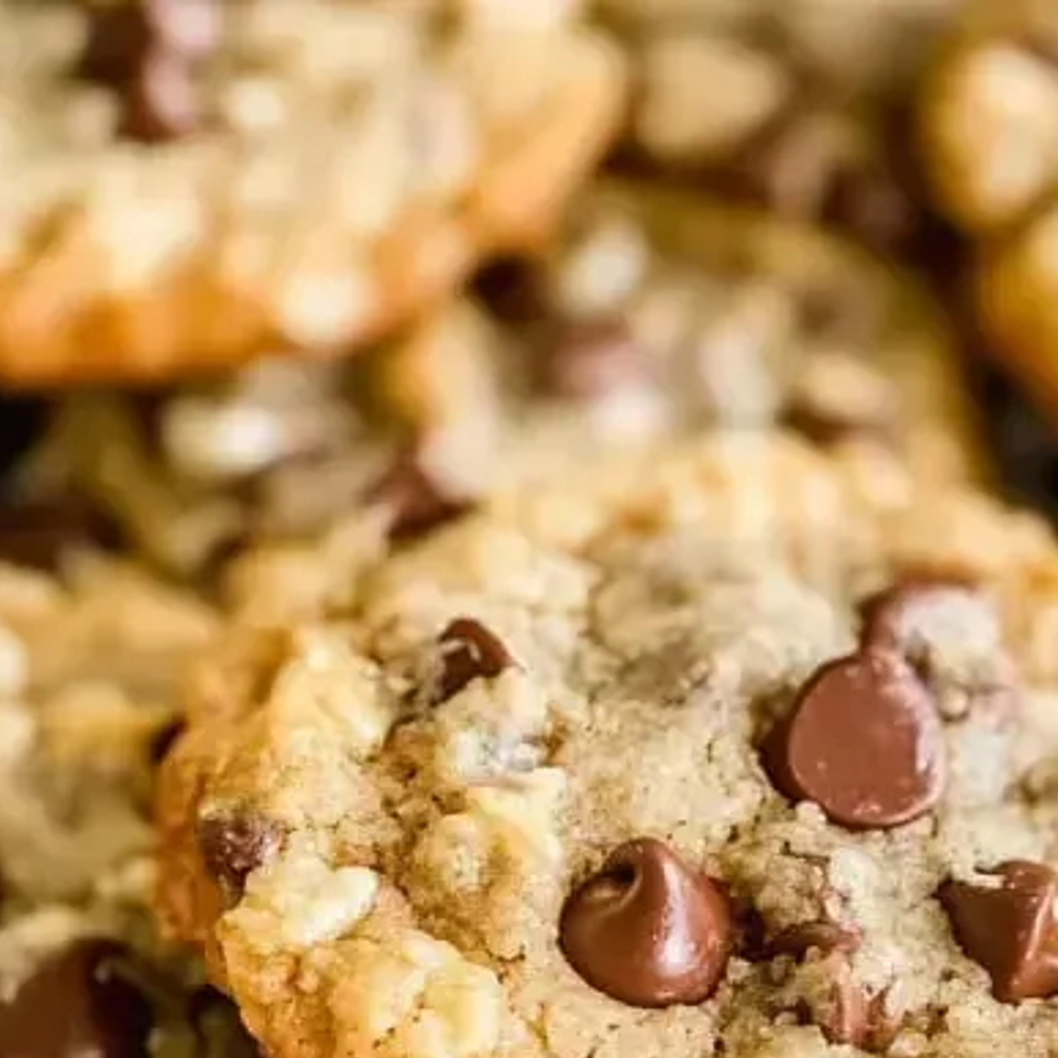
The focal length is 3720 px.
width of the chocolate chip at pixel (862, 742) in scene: 1.0 cm
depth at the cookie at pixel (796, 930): 20.5 cm
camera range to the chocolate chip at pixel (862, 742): 21.1 cm
